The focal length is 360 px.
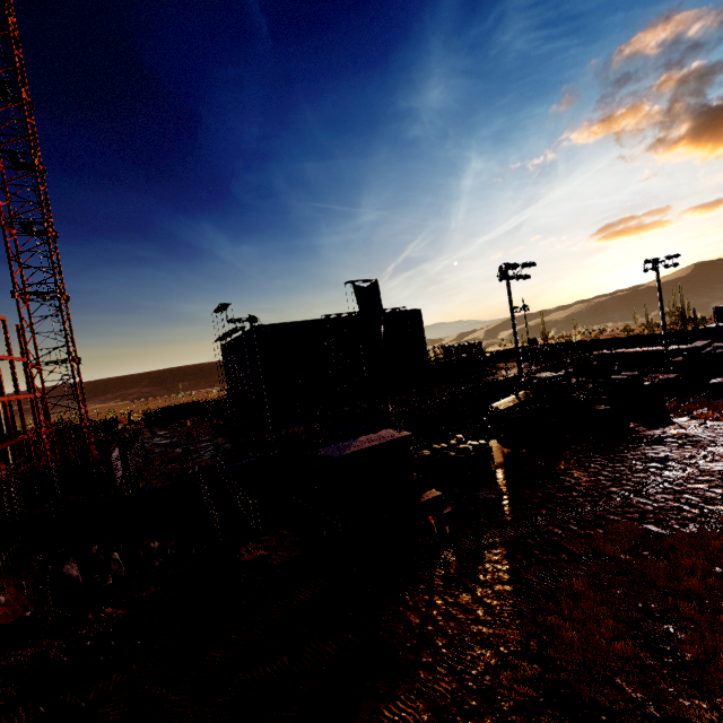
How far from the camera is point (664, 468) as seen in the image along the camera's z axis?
16.0 meters

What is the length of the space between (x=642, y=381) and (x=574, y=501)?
2251 centimetres

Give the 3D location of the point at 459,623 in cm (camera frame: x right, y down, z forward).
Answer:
(250, 668, 923)

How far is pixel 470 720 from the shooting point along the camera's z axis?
689 cm

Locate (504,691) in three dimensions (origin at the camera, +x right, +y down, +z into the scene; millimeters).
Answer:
(2892, 6688, 7316)

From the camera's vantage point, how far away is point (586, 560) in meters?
10.8

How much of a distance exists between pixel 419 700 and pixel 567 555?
650 cm

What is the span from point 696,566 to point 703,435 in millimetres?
12742

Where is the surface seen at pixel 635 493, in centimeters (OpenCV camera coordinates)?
(1078, 518, 1423)

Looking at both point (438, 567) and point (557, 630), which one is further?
point (438, 567)

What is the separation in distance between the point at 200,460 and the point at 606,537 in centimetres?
2902

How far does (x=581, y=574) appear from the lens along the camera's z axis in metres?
10.3

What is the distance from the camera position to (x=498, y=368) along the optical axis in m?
63.9

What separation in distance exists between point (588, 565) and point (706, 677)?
364 cm

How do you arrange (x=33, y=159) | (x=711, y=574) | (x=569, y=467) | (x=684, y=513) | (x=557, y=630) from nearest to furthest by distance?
(x=557, y=630) < (x=711, y=574) < (x=684, y=513) < (x=569, y=467) < (x=33, y=159)

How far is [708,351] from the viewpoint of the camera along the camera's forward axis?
94.3ft

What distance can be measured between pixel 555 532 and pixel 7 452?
55.8 meters

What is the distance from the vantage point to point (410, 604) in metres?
10.1

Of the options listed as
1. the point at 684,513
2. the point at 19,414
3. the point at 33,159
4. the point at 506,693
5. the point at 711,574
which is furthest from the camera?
the point at 19,414

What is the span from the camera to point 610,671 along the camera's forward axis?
733 centimetres

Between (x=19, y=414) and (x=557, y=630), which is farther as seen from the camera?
(x=19, y=414)

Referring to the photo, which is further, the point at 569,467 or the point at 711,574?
the point at 569,467

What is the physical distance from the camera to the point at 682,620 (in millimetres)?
8289
